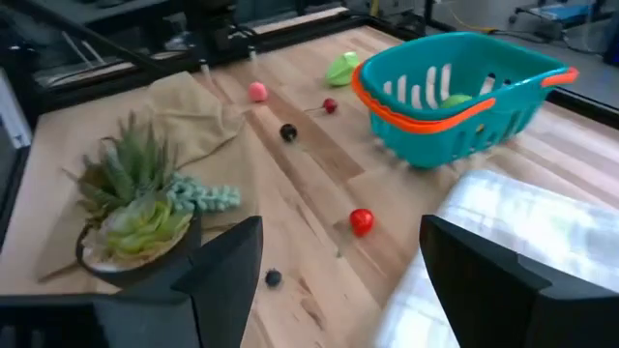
Question: Please estimate how far pixel x=441, y=154 lies from pixel x=311, y=226. Report lengths in centimetres. Round it. Don't use digits.
Answer: seventeen centimetres

Question: How far away does pixel x=564, y=222 sit from the point where this was shot in centimetres? Round it. Don't use digits.
Answer: twenty-eight centimetres

Question: How much farther than pixel x=311, y=226 is pixel x=428, y=56 from the camera in centimetres? Round it. Don't use digits.
Answer: eleven centimetres

Question: distance from camera to pixel x=291, y=68 in centimetres? Round it. Don't use digits.
Answer: sixty-three centimetres

Question: Pixel x=441, y=154 or pixel x=179, y=113, which one's closer?
Answer: pixel x=441, y=154

